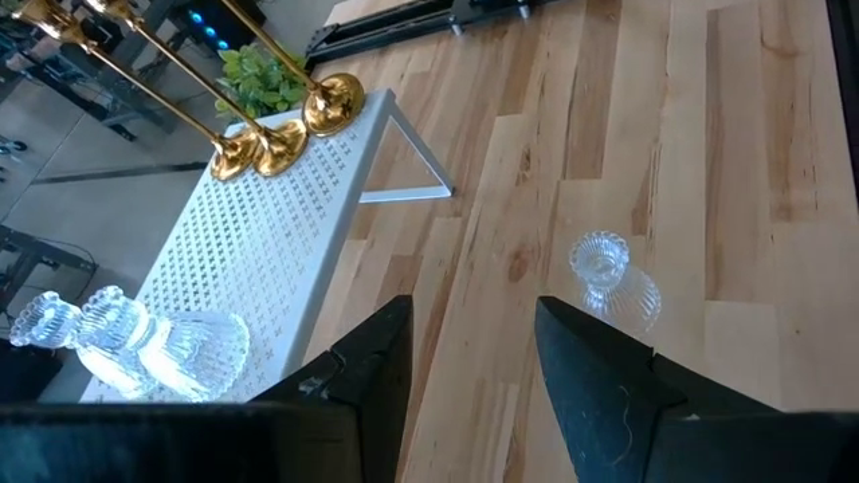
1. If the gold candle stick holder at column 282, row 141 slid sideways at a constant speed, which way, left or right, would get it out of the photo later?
Right.
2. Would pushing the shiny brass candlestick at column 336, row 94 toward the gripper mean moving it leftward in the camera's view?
No.
